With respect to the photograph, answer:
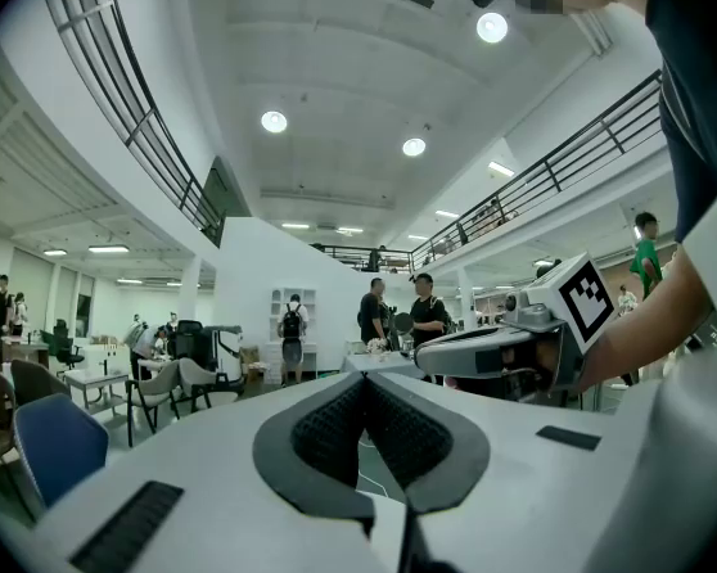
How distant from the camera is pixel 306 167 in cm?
692.7

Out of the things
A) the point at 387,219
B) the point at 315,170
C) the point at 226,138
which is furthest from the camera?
the point at 387,219

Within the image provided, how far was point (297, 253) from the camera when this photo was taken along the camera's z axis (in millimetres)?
5415

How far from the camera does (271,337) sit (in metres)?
4.696

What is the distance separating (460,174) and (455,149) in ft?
3.103

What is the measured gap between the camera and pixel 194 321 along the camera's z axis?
7.620 ft

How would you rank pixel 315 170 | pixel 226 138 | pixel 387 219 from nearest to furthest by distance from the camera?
pixel 226 138 → pixel 315 170 → pixel 387 219

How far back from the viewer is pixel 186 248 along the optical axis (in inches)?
129.48

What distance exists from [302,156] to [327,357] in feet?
23.141

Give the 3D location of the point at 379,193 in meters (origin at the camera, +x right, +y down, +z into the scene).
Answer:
(0.998, -4.463, 8.639)

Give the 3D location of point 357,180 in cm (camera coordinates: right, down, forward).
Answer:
(-5.1, -463.9, 779.0)

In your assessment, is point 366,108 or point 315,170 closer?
point 366,108

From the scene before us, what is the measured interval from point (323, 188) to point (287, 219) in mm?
3353

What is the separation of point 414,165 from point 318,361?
25.908 feet

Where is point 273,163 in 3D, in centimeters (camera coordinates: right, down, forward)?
(-339.7, -478.8, 648.4)

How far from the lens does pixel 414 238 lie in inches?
503.28

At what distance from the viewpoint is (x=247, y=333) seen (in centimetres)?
456.3

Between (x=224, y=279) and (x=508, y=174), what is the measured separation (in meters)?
11.519

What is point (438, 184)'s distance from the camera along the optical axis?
7.104m

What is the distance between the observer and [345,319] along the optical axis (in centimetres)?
552.2

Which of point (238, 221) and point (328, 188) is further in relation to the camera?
point (328, 188)

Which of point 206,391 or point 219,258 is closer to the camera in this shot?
point 206,391

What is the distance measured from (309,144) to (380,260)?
18.350ft
